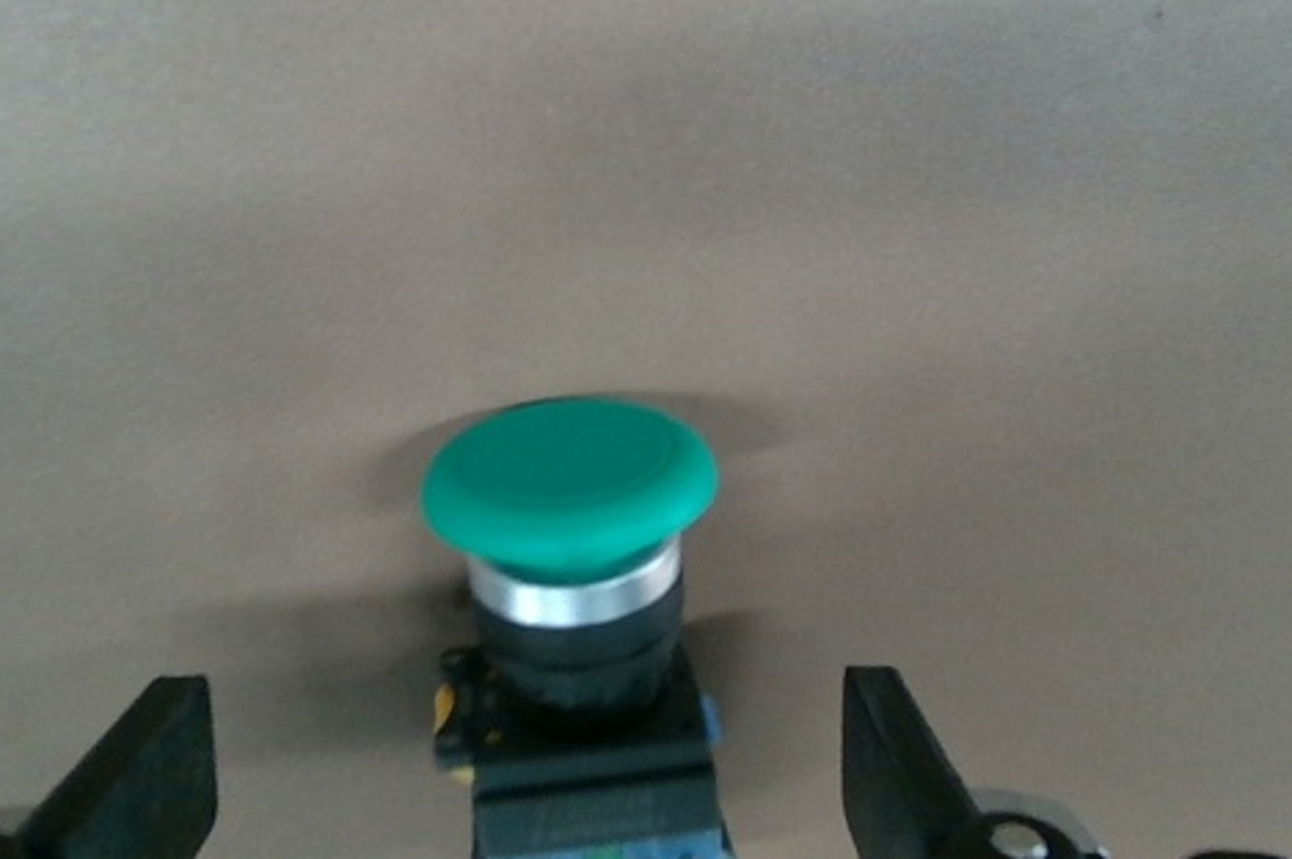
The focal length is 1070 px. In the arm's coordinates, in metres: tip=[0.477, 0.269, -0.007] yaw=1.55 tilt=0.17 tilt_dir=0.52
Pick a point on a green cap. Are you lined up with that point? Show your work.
Green cap: at (568, 496)
Going straight down, the gripper lands at: (534, 696)
Error right in the picture: about 0.005 m
Error up in the picture: about 0.042 m
Picture right, in the arm's axes = (cos(yaw), sin(yaw)) = (cos(1.55), sin(1.55)) = (0.021, 1.000)
Picture up, in the arm's axes = (-sin(yaw), cos(yaw)) = (-1.000, 0.021)
Move = error right * picture right + error up * picture up = 0.005 * (0.021, 1.000) + 0.042 * (-1.000, 0.021) = (-0.042, 0.006) m
Goal = tip + move = (0.477, 0.269) + (-0.042, 0.006) = (0.435, 0.275) m
Distance to move = sqrt((-0.042)^2 + 0.006^2) = 0.042 m
Lined up (within 0.02 m)? 0.042 >= 0.02, so no
